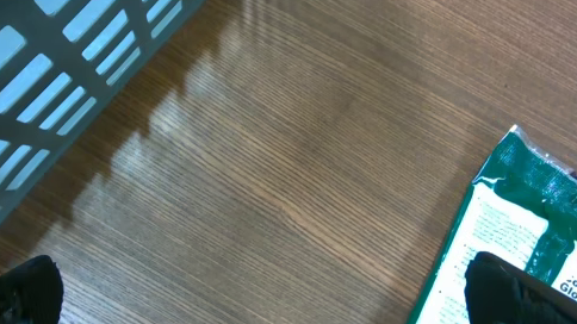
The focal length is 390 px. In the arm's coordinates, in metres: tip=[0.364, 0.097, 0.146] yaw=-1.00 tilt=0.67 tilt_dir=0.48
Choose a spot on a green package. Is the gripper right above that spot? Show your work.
Green package: pixel (538, 216)
Going straight down, the gripper lands at: (246, 243)
Offset right in the image ≈ 0.195 m
Offset up in the image ≈ 0.019 m
Image right, in the arm's axes = (cos(yaw), sin(yaw)) = (cos(-1.00), sin(-1.00)) = (0.540, -0.841)
Image up, in the arm's axes = (-sin(yaw), cos(yaw)) = (0.841, 0.540)
Move = offset right * image right + offset up * image up = 0.195 * (0.540, -0.841) + 0.019 * (0.841, 0.540) = (0.121, -0.154) m
Target = tip + move = (0.364, 0.097) + (0.121, -0.154) = (0.485, -0.057) m
Length of the move = sqrt(0.121^2 + (-0.154)^2) = 0.196 m
Lined up (within 0.02 m)? 0.196 >= 0.02, so no
